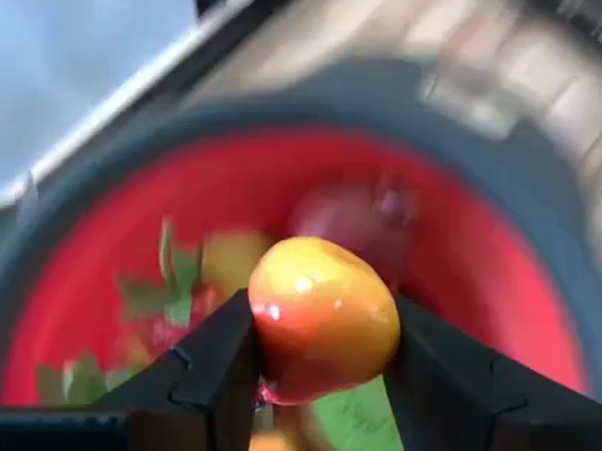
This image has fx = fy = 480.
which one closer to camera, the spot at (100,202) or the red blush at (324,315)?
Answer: The red blush at (324,315).
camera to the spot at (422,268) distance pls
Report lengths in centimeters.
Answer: 18.6 centimeters.
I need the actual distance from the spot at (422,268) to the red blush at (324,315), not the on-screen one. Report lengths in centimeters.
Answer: 10.8 centimeters.
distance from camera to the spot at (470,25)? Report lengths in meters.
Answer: 0.439 meters.
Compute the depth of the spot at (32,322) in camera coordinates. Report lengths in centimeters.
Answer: 14.3 centimeters.
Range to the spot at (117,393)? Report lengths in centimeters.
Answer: 6.2 centimeters.
